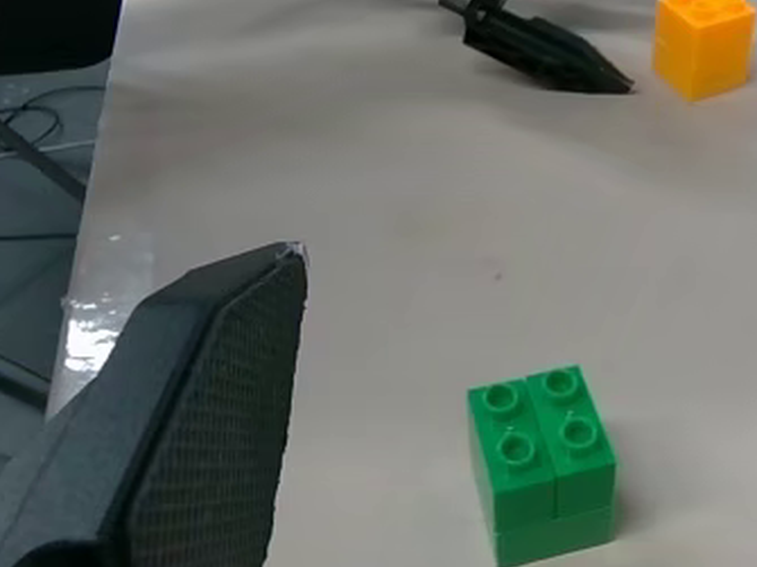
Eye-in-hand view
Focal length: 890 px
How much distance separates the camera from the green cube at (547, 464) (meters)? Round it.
About 0.21m
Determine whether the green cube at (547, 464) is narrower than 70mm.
Yes
